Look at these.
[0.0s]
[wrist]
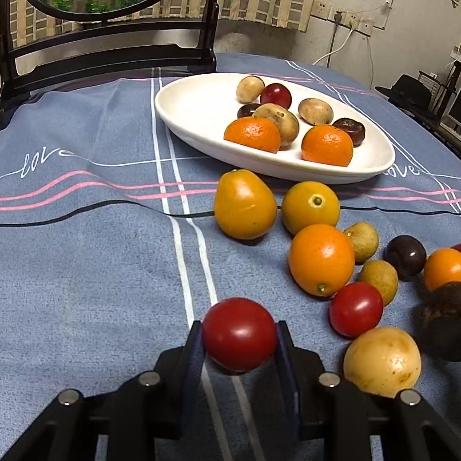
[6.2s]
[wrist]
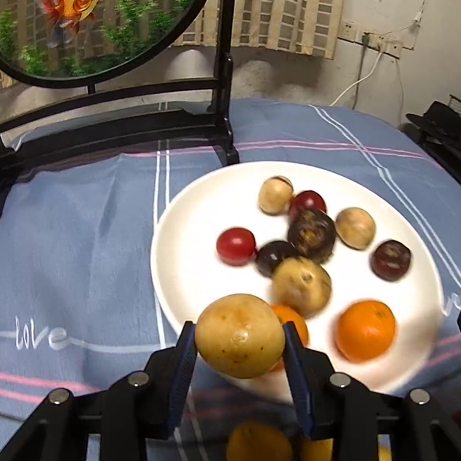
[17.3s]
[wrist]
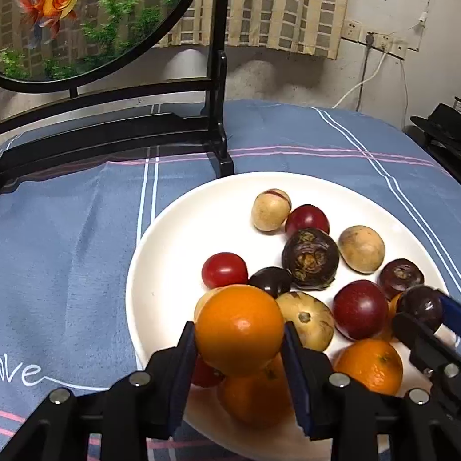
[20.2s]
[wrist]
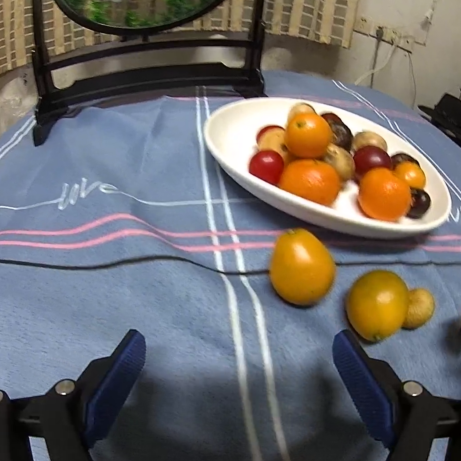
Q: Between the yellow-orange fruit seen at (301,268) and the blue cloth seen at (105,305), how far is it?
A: ~11.2 cm
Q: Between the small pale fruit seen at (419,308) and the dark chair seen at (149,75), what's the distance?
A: ~44.5 cm
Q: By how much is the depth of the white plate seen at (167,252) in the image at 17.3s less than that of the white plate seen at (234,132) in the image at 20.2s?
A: 5.9 cm
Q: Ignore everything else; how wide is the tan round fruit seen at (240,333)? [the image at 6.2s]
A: ~3.4 cm
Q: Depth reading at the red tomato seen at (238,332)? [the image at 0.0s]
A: ~10.1 cm
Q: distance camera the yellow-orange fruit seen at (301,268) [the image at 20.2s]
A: ~13.8 cm
